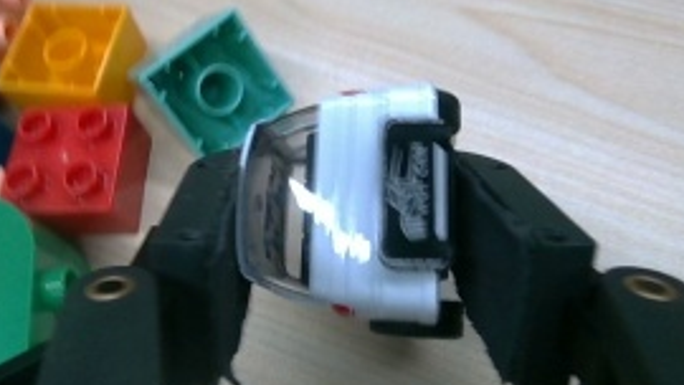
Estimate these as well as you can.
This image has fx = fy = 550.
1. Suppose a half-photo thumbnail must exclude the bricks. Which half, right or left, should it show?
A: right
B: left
A
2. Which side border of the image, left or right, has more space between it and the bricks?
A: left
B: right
B
